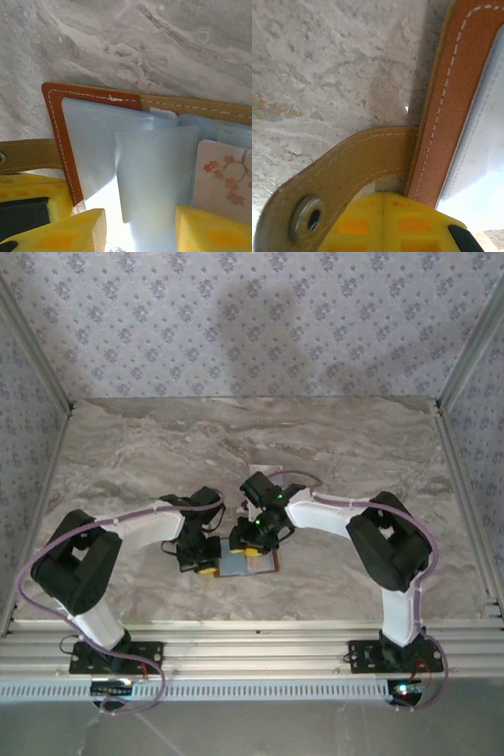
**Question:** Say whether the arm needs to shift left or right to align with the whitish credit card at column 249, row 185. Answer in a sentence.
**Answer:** Horizontally, the whitish credit card at column 249, row 185 is offset from the gripper to the right.

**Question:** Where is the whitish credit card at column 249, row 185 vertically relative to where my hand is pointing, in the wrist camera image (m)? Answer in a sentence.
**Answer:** To bring the jaws onto the whitish credit card at column 249, row 185 vertically in the wrist view, the gripper should travel 0.025 m up.

